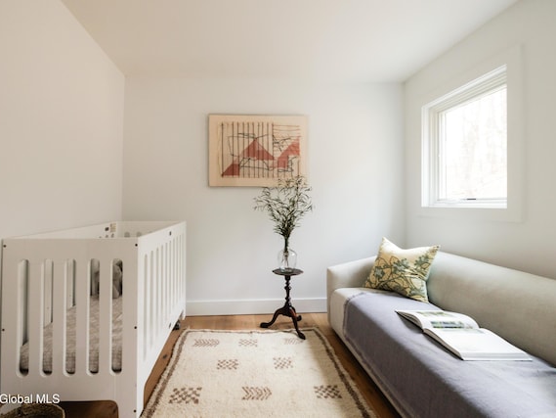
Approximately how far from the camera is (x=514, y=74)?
1.72m

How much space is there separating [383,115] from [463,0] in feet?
3.85

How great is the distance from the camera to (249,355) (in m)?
1.91

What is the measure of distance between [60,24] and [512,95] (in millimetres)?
2688

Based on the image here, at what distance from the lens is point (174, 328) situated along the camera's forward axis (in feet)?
7.79

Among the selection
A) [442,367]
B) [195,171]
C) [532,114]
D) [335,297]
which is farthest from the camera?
[195,171]

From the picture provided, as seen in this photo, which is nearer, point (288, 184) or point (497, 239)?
point (497, 239)

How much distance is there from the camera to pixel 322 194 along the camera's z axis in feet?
9.10

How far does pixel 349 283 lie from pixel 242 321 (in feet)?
3.25

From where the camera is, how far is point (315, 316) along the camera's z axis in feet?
8.73

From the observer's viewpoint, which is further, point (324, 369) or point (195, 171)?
point (195, 171)

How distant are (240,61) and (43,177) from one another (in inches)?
65.7

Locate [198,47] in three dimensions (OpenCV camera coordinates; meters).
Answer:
(-0.60, -1.22, 2.17)

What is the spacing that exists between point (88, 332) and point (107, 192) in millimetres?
1395

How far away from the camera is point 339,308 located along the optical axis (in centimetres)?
210

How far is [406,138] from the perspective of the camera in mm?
2838

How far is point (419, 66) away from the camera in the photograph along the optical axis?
8.33ft

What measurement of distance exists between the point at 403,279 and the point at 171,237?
1.60 meters

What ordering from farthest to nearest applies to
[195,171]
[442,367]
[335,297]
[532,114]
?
[195,171], [335,297], [532,114], [442,367]

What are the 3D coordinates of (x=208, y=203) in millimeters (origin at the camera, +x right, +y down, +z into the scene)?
(-649, -55, 2666)

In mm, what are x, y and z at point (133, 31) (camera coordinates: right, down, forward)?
(-996, -1216, 1955)

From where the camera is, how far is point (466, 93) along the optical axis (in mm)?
2186

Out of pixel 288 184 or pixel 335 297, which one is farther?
pixel 288 184
